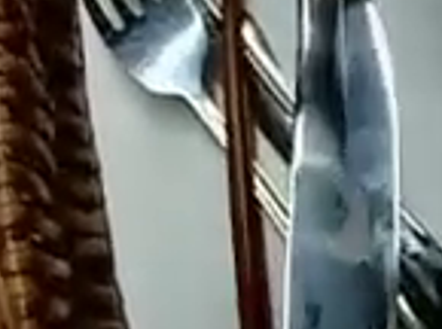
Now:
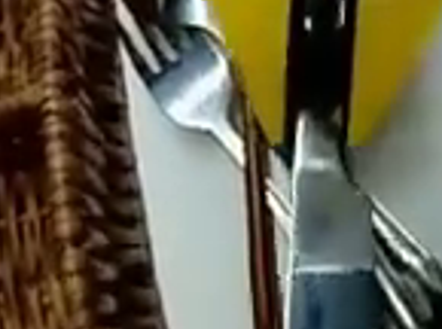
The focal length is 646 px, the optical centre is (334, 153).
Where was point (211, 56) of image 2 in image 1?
[185, 10]
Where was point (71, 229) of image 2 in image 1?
[14, 217]
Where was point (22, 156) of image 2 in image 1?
out of view
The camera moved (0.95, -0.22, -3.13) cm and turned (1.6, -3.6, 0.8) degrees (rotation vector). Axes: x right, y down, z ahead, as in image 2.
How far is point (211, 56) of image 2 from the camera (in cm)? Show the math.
In image 1: (185, 10)
Lens distortion: too large to triangulate
Estimated depth ≈ 21.1 cm
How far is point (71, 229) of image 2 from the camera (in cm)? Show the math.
In image 1: (14, 217)
Lens distortion: too large to triangulate
Estimated depth ≈ 15.7 cm
